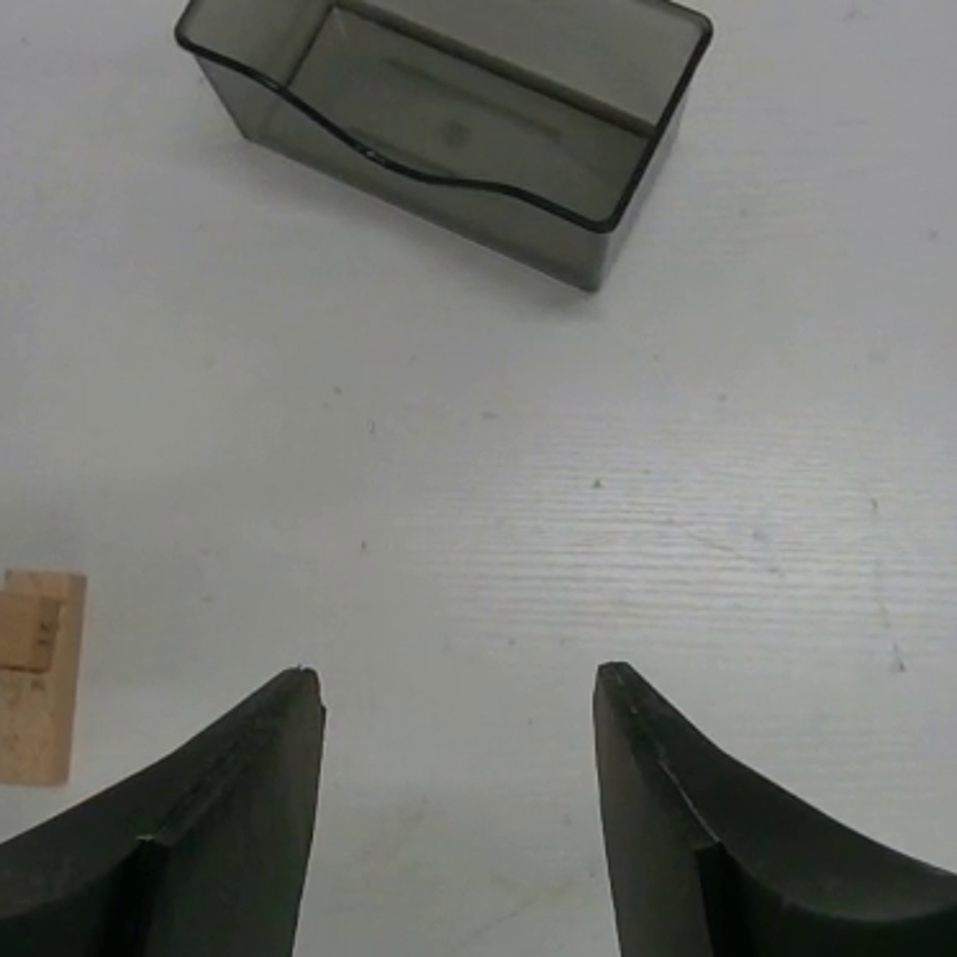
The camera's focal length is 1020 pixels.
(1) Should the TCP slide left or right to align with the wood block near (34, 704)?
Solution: left
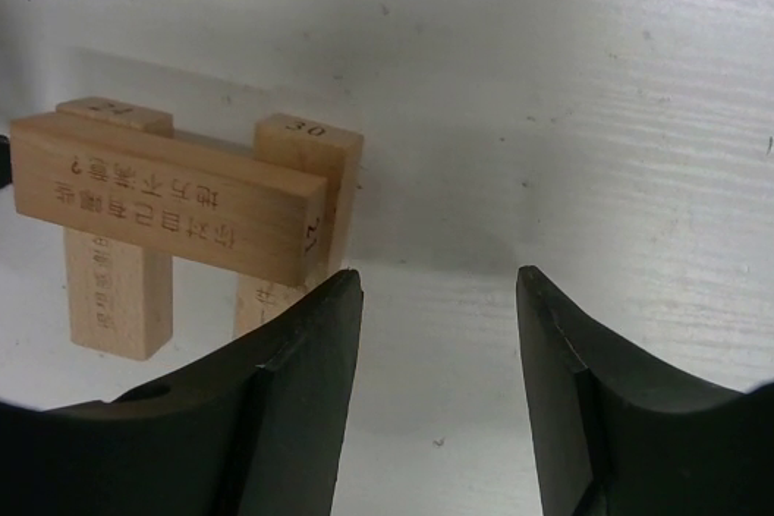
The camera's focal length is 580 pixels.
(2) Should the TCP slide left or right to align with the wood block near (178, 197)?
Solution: left
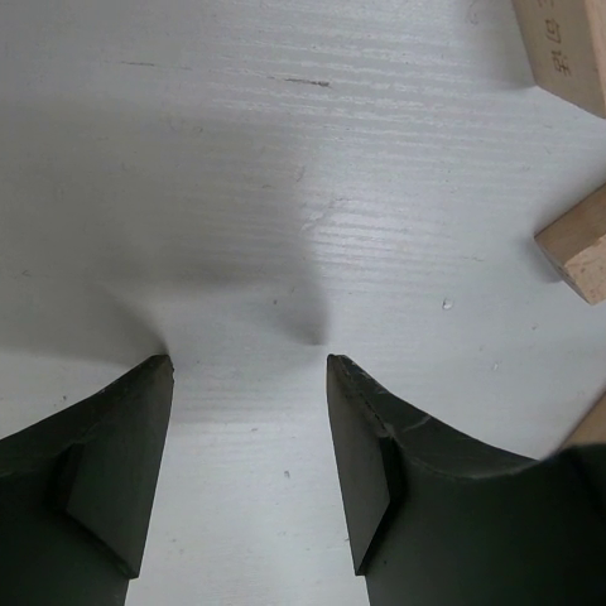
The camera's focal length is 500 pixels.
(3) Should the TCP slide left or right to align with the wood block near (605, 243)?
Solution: right
